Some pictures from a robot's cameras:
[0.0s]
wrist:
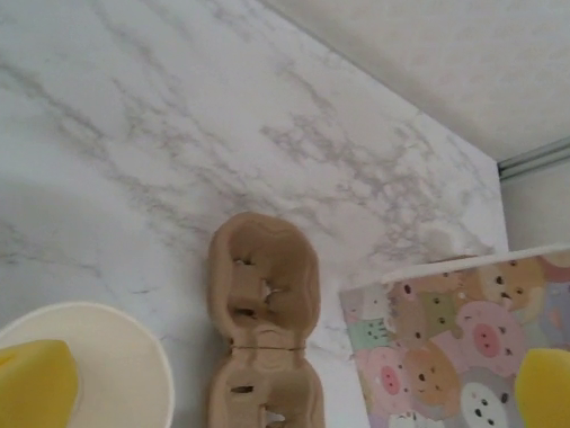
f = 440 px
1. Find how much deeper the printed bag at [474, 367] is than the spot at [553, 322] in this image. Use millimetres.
49 mm behind.
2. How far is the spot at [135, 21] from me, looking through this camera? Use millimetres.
It's about 408 mm away.
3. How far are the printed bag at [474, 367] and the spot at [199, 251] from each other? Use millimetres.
Close to 253 mm.
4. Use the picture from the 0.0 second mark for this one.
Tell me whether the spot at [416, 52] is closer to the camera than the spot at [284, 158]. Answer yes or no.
No
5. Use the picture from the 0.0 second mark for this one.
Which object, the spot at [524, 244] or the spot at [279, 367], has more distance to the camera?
The spot at [524, 244], it's more distant.
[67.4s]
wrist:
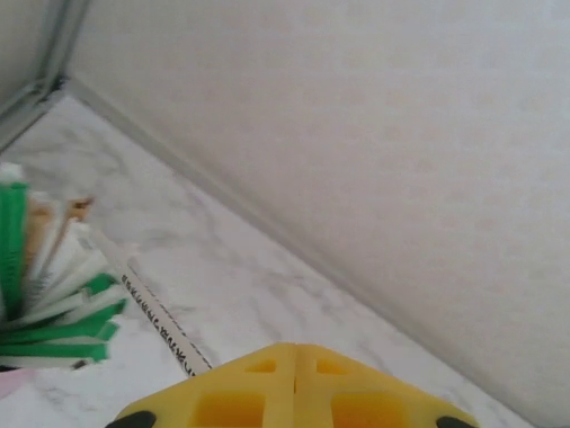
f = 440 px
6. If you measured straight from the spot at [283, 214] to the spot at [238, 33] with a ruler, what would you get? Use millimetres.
I'd say 290 mm.
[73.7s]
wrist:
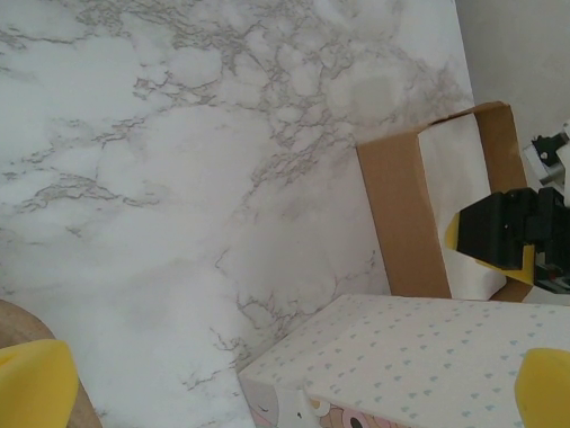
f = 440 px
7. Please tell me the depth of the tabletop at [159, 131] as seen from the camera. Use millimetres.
Estimated at 247 mm.
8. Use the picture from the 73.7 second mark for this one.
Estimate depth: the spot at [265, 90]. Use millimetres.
I'd say 305 mm.
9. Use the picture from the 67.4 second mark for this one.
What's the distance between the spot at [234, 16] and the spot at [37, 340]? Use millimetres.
380 mm
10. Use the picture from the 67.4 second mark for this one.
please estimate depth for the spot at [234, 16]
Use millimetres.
Maybe 497 mm.
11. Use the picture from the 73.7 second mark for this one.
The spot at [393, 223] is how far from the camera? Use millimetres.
Roughly 358 mm from the viewpoint.
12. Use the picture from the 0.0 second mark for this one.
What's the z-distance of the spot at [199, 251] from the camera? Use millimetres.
Maybe 386 mm.
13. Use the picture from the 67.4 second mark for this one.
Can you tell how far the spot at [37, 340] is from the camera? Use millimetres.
Roughly 318 mm from the viewpoint.
